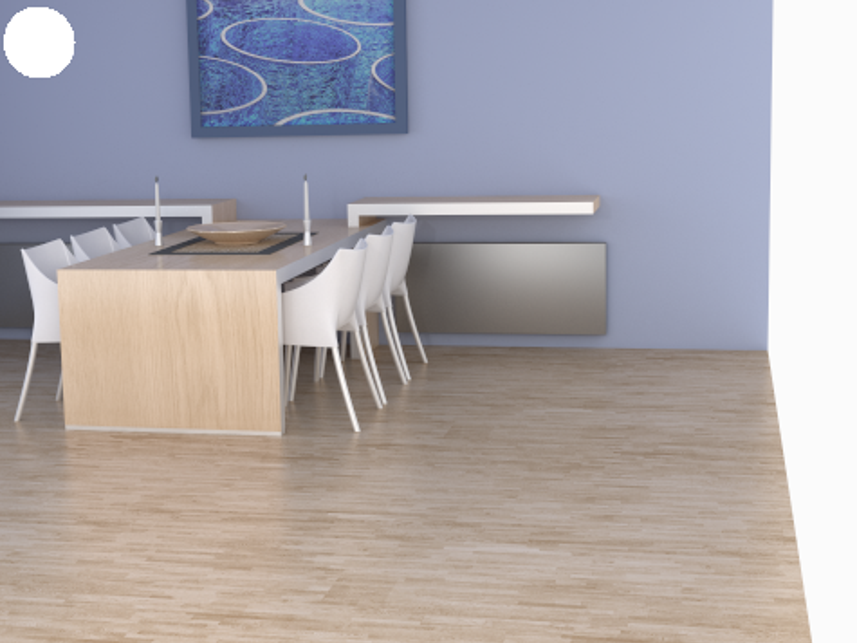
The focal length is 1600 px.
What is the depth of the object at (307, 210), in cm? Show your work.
Edges: (306, 175), (306, 246)
Actual size: about 33.7 cm
Size in pixels = 246 - 175 = 71 px
Distance = focal length * actual size / size in pixels = 1600 * 33.7 / 71 = 759.4 cm
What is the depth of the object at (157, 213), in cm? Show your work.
Edges: (156, 177), (157, 247)
Actual size: about 34.8 cm
Size in pixels = sqrt((157 - 156)^2 + (247 - 177)^2) = 70 px
Distance = focal length * actual size / size in pixels = 1600 * 34.8 / 70 = 795.4 cm
